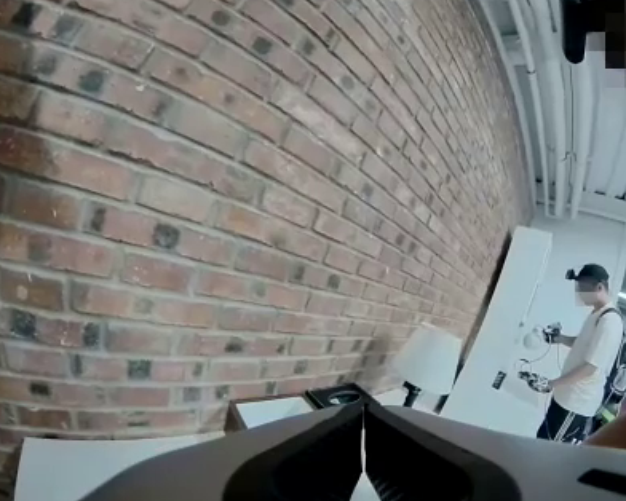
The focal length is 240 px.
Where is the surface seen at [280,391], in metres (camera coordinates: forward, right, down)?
(0.557, -0.094, 0.358)

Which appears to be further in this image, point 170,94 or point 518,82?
point 518,82

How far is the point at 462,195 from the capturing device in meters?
0.893

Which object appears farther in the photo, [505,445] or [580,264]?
[580,264]

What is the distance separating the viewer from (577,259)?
1.602m

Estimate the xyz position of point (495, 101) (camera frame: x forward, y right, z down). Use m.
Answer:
(0.941, 0.894, -0.817)

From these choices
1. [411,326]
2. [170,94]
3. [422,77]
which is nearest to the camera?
[170,94]

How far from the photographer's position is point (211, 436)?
44.5 cm

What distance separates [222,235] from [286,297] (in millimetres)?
191

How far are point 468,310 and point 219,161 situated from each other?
1.563 meters

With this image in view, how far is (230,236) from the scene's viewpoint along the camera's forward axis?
0.428 m

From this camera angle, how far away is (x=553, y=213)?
72.62 inches

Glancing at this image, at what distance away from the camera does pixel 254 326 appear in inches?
19.21

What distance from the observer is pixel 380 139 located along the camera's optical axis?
57.2 cm

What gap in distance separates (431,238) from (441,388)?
526 mm

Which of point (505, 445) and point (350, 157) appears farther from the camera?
point (350, 157)

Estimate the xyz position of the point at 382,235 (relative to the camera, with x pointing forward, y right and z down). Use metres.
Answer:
(0.652, 0.192, -0.045)

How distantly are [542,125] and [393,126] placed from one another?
1476 mm

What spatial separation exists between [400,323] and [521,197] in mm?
1771

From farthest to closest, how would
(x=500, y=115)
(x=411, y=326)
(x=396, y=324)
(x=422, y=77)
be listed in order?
(x=500, y=115), (x=411, y=326), (x=396, y=324), (x=422, y=77)

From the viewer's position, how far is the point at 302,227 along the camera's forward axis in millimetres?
505

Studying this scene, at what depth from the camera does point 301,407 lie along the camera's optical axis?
0.525 metres

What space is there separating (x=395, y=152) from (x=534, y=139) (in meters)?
1.780
